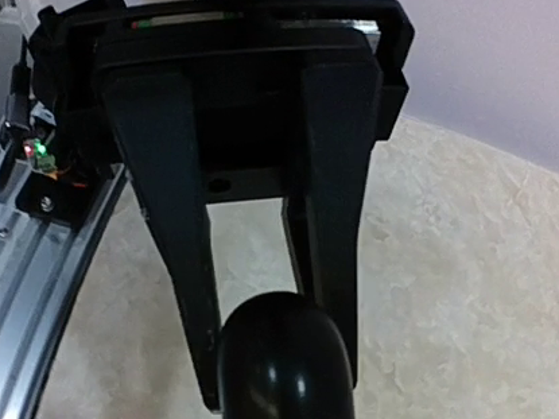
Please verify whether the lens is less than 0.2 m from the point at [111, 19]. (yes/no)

Yes

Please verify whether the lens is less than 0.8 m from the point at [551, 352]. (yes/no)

Yes

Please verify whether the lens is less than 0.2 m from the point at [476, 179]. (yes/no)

No

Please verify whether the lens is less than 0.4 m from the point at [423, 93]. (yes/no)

No

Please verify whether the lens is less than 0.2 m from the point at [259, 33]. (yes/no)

Yes

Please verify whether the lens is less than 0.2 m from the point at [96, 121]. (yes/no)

Yes

